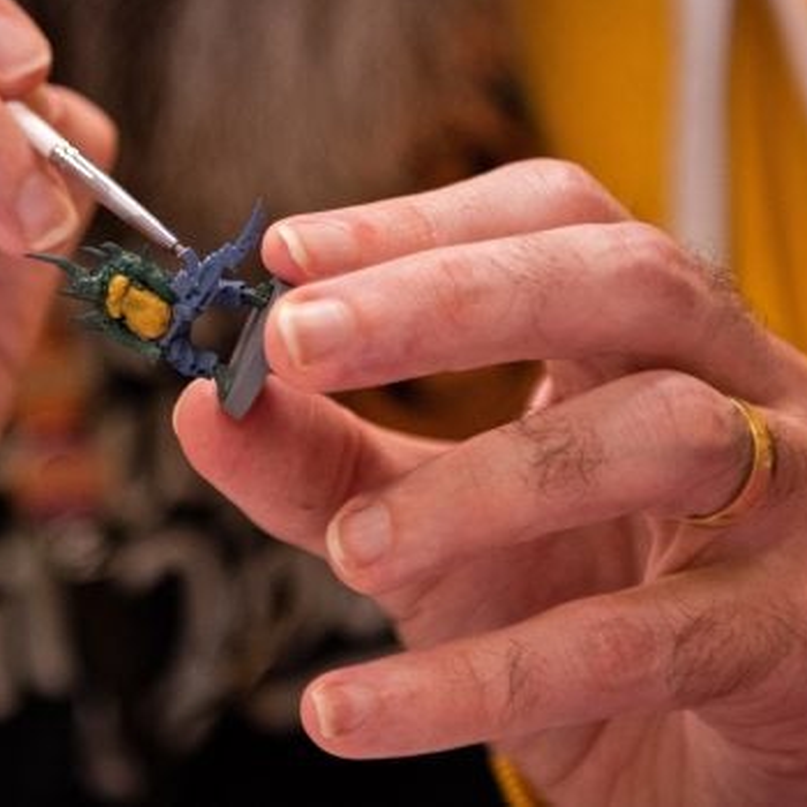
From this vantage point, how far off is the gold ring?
Around 42.2 centimetres.
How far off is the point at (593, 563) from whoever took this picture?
Around 45.9 centimetres.
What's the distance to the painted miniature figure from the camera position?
Around 42.2 centimetres.
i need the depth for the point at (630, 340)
Around 42.2 centimetres.
